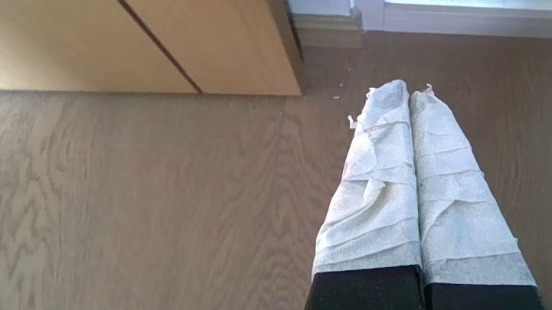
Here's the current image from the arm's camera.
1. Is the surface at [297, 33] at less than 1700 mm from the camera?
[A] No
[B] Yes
[B]
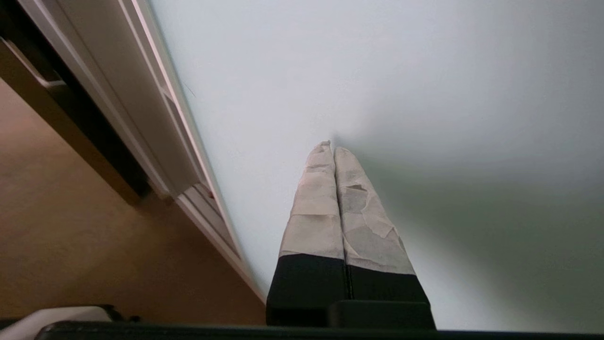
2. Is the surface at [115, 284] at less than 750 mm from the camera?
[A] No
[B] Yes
[A]
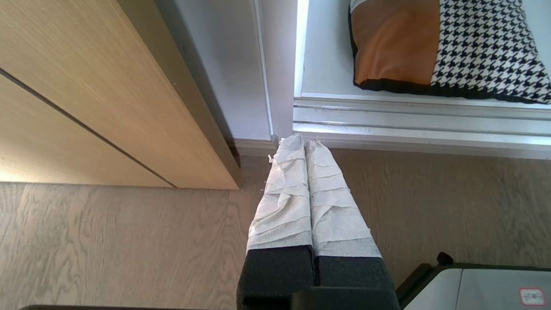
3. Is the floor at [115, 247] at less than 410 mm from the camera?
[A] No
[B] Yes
[A]
